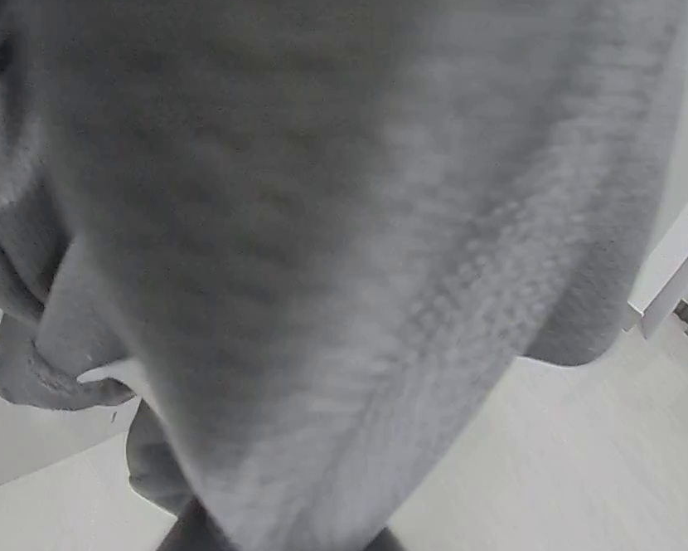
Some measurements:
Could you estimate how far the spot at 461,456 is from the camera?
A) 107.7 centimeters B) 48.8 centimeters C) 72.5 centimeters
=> C) 72.5 centimeters
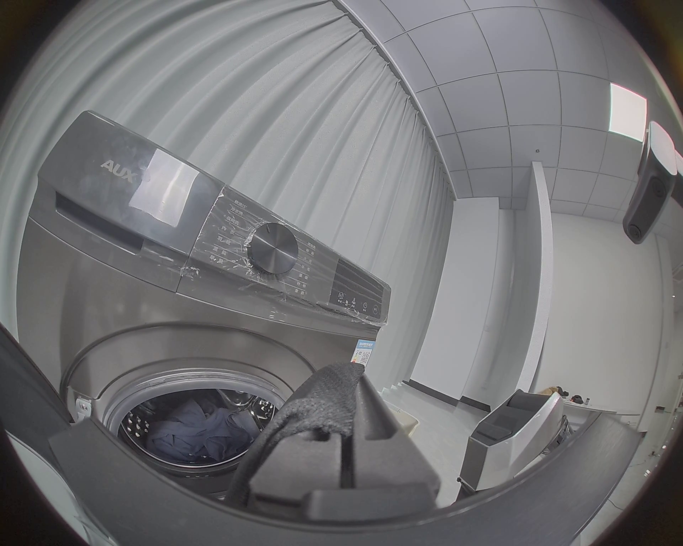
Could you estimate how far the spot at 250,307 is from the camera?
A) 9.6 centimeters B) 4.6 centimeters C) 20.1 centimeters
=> C) 20.1 centimeters
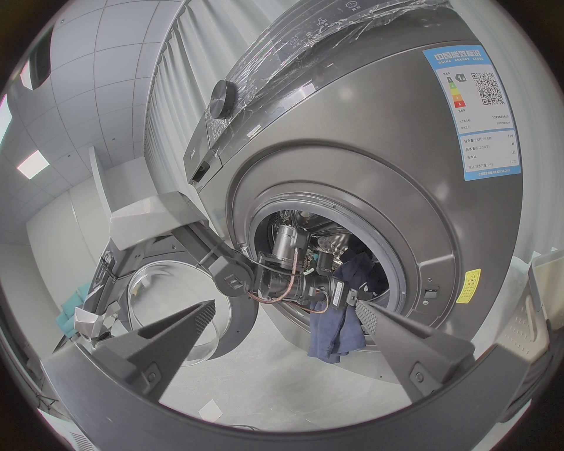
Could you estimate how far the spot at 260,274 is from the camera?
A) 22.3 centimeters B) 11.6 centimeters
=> A) 22.3 centimeters
